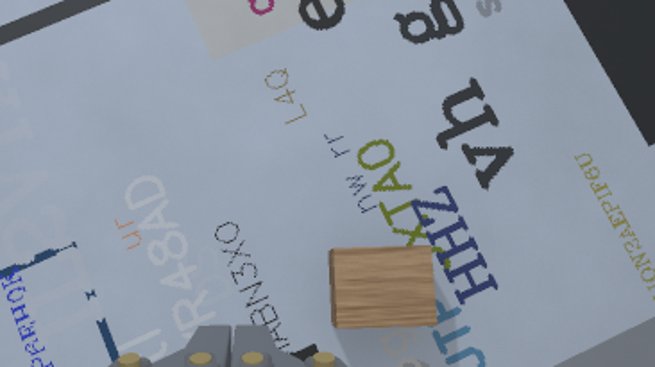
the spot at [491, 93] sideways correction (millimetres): 94 right
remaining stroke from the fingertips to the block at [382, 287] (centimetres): 5.3
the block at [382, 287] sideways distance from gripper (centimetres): 4.6 right
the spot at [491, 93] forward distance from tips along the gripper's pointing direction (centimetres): 10.0
